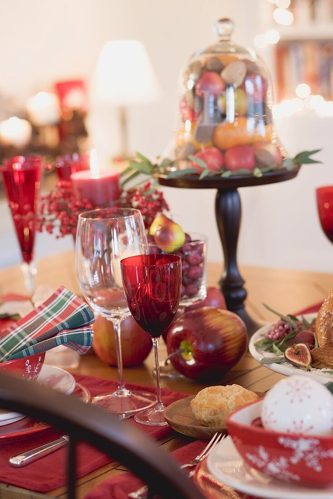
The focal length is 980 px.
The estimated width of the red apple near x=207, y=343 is 0.1 metres.
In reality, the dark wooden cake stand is 0.2 metres wide.
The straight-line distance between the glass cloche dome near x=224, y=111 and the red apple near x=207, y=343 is 0.3 metres.
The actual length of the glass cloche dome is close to 0.2 metres.
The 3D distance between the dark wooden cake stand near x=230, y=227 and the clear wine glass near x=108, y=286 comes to 0.3 metres.
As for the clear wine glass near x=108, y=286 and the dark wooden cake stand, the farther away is the dark wooden cake stand.
